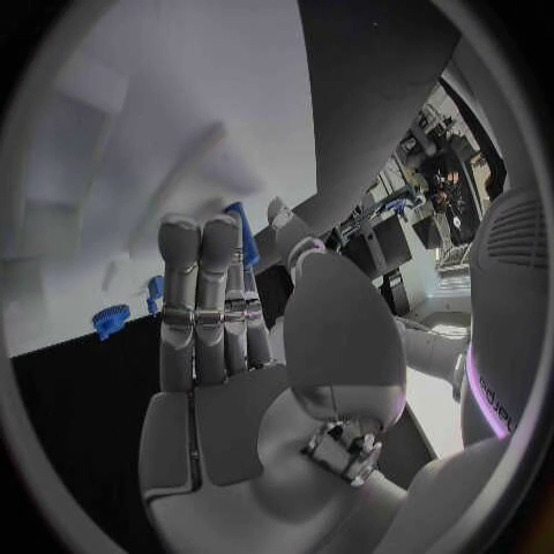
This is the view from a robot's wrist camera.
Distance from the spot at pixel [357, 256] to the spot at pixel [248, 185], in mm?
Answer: 1168 millimeters
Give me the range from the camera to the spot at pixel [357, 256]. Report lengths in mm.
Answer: 1077 millimeters
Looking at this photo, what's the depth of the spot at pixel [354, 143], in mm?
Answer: 132 millimeters
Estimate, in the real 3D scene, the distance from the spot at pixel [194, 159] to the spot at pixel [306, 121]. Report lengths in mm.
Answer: 74 millimeters
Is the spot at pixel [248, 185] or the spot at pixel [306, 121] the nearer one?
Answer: the spot at pixel [306, 121]
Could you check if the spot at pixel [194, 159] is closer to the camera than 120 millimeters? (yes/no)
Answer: yes
